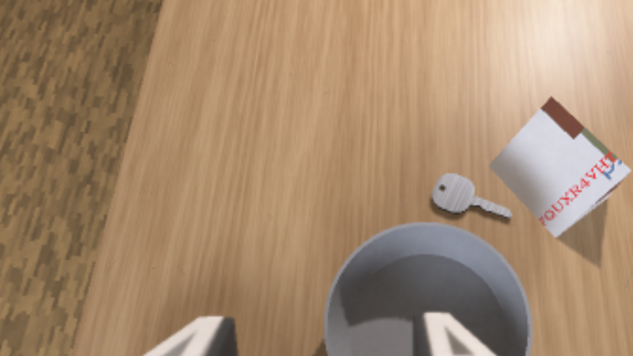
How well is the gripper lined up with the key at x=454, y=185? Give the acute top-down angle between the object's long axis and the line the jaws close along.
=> roughly 27 deg
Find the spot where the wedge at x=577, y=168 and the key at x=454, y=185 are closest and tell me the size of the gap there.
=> roughly 1.0 cm
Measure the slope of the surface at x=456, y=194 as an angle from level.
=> roughly 1 deg
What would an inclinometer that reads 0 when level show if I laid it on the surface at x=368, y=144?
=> roughly 0 deg
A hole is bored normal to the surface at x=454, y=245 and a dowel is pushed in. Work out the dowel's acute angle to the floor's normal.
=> roughly 80 deg
